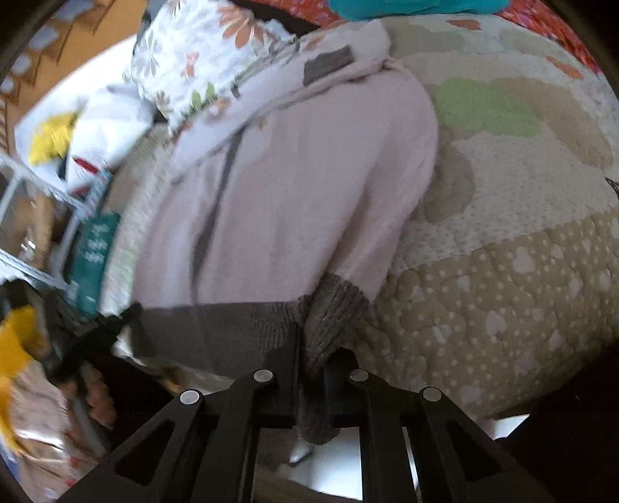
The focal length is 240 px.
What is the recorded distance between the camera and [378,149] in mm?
134

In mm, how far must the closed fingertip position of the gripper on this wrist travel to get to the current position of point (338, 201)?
77

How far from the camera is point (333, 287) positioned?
116 mm

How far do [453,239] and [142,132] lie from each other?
38.17 inches

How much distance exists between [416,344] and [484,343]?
0.04m

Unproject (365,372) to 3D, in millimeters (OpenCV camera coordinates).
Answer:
(22, 40, 81)

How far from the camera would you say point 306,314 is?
120 millimetres

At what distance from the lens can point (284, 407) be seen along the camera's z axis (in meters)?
0.07

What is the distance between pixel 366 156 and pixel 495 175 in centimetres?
8.1

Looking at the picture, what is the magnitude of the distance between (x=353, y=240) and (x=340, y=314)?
41 mm

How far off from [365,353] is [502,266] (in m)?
0.09

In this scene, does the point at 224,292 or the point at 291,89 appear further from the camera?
the point at 291,89

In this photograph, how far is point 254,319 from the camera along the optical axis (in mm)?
145

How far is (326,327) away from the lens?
0.11 m

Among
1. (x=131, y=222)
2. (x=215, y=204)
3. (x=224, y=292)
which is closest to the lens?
(x=224, y=292)

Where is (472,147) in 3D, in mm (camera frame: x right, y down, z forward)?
(98, -70, 102)

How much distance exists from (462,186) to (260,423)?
141mm

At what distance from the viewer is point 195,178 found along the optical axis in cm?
28.0

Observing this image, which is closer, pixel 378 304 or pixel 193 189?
pixel 378 304

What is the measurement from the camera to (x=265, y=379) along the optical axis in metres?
0.08

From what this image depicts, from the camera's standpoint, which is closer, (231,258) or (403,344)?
(403,344)

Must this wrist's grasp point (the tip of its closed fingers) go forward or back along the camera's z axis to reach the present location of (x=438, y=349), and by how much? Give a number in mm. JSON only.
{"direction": "back", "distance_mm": 29}

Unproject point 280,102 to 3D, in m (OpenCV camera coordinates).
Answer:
(-0.029, -0.186, 0.224)

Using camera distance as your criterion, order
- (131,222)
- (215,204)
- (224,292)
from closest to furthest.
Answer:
(224,292)
(215,204)
(131,222)

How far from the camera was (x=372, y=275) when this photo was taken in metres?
0.11

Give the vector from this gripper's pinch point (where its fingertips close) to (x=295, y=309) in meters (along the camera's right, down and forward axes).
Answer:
(-0.007, -0.013, -0.004)

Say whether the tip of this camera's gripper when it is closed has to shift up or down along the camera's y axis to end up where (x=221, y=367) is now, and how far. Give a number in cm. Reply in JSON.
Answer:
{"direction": "down", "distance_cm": 4.0}
